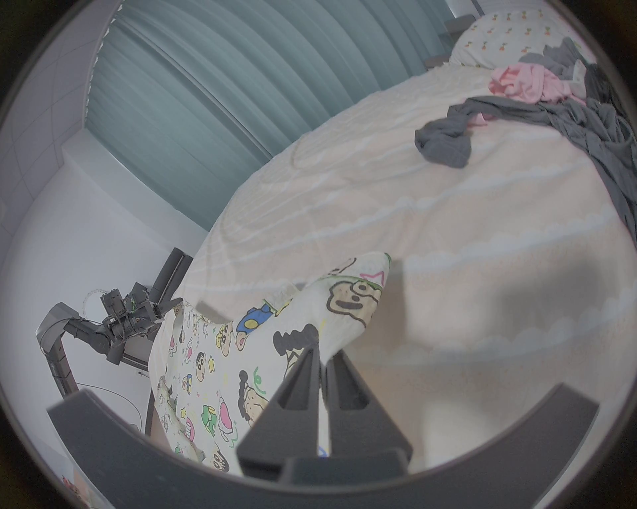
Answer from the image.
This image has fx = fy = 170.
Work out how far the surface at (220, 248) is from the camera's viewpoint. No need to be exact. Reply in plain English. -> The surface at (220, 248) sits 58 cm from the camera.
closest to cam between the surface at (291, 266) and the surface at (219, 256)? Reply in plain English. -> Of the surface at (291, 266) and the surface at (219, 256), the shallower in depth is the surface at (291, 266).
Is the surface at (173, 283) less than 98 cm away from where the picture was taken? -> Nope
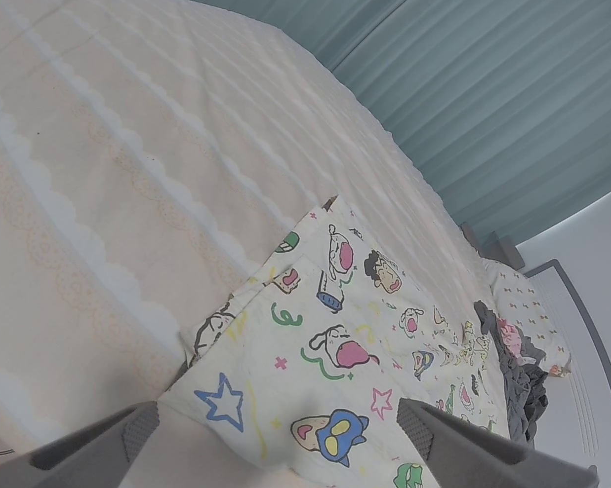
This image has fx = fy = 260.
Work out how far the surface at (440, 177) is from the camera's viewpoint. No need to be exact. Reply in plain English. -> The surface at (440, 177) sits 156 cm from the camera.
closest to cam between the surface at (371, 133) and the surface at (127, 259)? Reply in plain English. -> Of the surface at (371, 133) and the surface at (127, 259), the shallower in depth is the surface at (127, 259).
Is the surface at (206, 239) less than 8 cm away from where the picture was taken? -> Nope
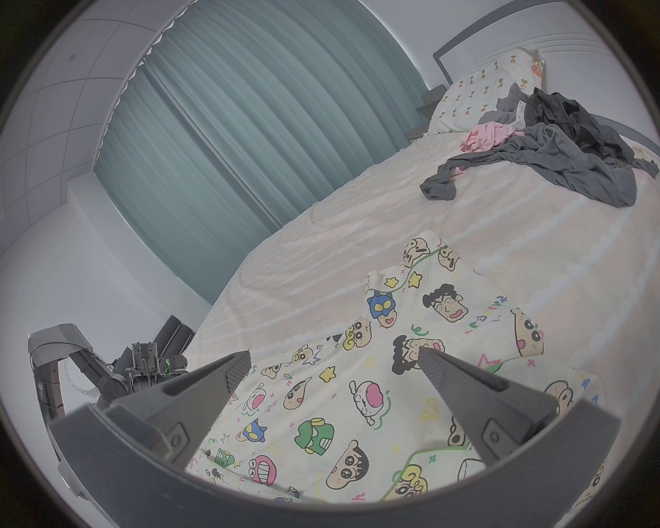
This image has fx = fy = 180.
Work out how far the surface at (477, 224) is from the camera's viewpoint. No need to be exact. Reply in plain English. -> The surface at (477, 224) sits 23 cm from the camera.
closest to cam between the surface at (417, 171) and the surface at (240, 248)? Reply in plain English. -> Of the surface at (417, 171) and the surface at (240, 248), the shallower in depth is the surface at (417, 171).
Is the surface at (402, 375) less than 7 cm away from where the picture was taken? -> Nope
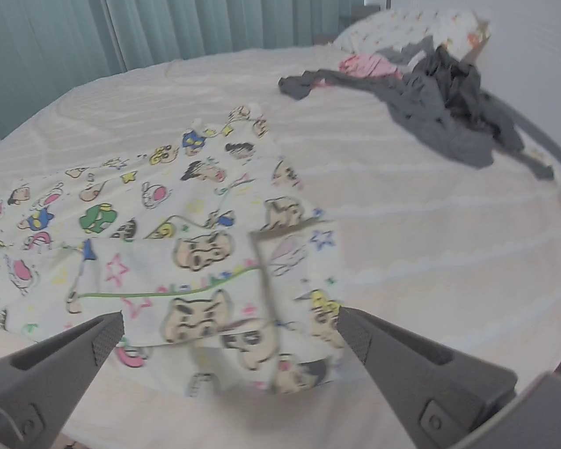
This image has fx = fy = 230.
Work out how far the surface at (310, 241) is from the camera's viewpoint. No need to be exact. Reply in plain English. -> The surface at (310, 241) sits 22 cm from the camera.
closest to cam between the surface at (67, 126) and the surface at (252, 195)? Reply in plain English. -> Of the surface at (67, 126) and the surface at (252, 195), the shallower in depth is the surface at (252, 195).
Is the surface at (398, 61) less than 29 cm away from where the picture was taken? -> Nope
